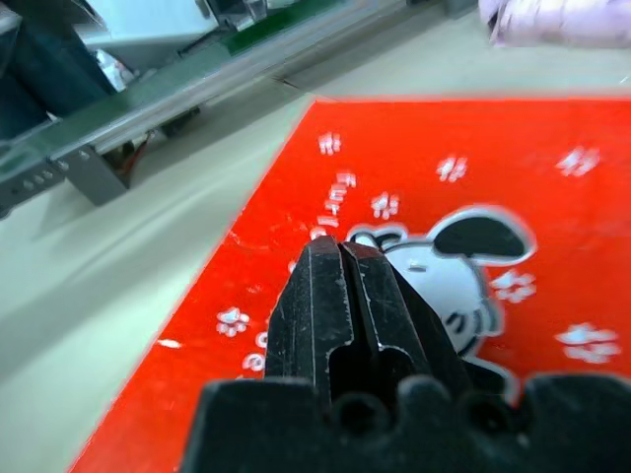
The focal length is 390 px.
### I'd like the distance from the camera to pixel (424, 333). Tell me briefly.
I'd say 6.7 centimetres.

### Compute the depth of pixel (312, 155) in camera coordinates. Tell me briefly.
Roughly 18.3 centimetres.

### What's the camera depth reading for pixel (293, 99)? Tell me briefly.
That's 42.9 centimetres.

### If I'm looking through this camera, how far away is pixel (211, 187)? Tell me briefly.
Pixel (211, 187) sits about 36.8 centimetres away.

